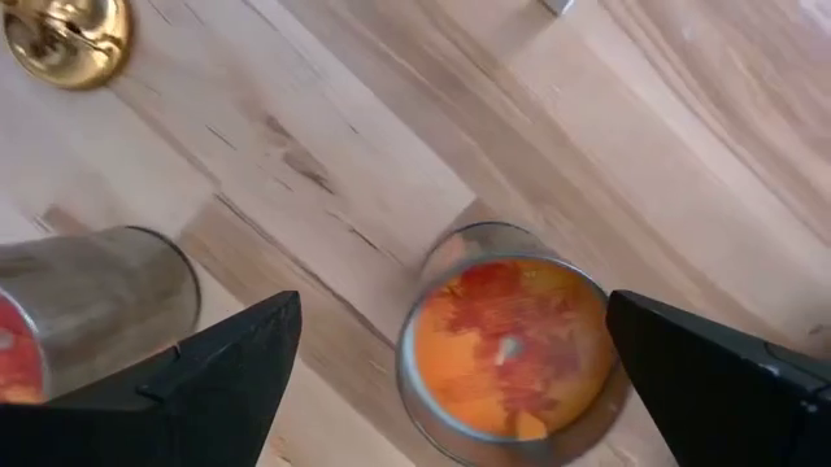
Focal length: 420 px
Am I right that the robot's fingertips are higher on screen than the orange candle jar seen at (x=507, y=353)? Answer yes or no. Yes.
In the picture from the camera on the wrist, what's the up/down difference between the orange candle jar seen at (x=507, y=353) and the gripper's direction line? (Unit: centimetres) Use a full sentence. The TCP, moving up or down in the tool frame to center on the orange candle jar seen at (x=507, y=353), needs to go 3.7cm down.
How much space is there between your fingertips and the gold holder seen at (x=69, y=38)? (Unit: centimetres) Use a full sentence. The gap between the jaw tips and the gold holder seen at (x=69, y=38) is about 24.3cm.
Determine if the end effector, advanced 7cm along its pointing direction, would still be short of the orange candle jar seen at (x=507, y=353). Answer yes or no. no
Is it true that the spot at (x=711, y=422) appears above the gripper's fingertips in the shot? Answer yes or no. No.
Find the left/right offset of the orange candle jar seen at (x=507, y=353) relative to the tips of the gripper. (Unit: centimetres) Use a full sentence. The side offset from the fingertips to the orange candle jar seen at (x=507, y=353) works out to 1.9cm right.
